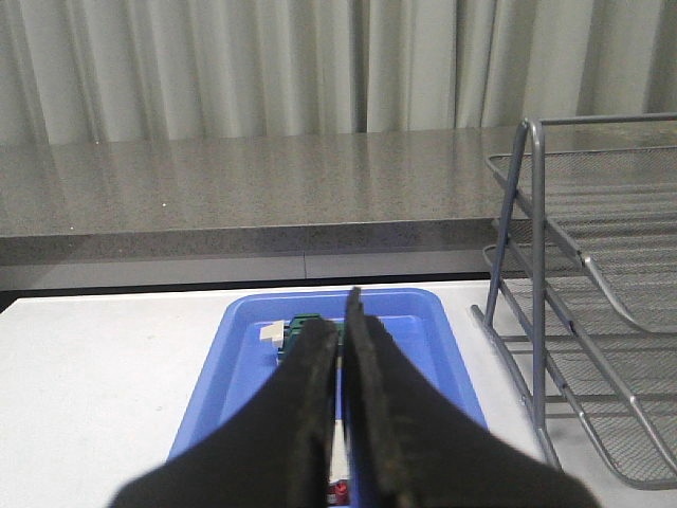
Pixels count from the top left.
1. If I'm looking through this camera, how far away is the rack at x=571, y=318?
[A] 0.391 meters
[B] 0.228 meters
[A]
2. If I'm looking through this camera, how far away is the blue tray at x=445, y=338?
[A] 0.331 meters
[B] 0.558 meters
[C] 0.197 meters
[B]
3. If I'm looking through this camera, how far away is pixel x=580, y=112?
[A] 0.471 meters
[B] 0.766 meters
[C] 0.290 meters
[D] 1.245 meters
[D]
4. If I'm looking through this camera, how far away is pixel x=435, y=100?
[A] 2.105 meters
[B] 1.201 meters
[B]
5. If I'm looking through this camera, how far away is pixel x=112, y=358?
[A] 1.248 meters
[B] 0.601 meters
[B]
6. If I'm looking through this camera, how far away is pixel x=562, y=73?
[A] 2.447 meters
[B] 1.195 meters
[B]
